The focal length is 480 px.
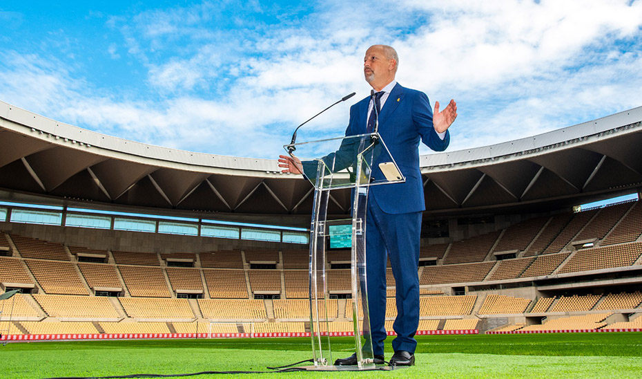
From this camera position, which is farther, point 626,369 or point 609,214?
point 609,214

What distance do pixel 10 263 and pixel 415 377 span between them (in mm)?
35749

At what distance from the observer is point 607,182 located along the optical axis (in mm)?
34062

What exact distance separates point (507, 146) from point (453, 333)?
12.1 metres

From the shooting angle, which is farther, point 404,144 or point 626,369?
point 404,144

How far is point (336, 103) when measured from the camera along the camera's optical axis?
396 cm

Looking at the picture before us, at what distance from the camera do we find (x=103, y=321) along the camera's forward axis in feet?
99.2

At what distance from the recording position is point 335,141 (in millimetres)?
3793

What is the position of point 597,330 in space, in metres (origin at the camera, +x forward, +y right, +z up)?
(24.31, 14.07, -7.18)

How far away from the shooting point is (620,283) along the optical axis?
2925cm

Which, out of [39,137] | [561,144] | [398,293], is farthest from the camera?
[561,144]

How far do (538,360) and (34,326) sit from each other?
3015 centimetres

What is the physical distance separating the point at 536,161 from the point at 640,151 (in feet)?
19.6

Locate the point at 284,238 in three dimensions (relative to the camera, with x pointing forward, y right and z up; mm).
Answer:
(43594, -3307, -4504)

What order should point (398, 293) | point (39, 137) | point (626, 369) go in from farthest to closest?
1. point (39, 137)
2. point (398, 293)
3. point (626, 369)

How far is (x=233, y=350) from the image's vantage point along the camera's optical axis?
9.01 metres

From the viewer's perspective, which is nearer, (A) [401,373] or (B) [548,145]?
(A) [401,373]

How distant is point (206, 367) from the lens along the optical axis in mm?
3957

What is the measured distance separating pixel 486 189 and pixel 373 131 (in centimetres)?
3606

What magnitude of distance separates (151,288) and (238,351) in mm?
29998

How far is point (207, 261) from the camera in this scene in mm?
40375

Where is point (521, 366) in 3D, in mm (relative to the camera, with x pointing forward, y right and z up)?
(3320, 1394, -1226)

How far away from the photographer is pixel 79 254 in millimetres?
35938
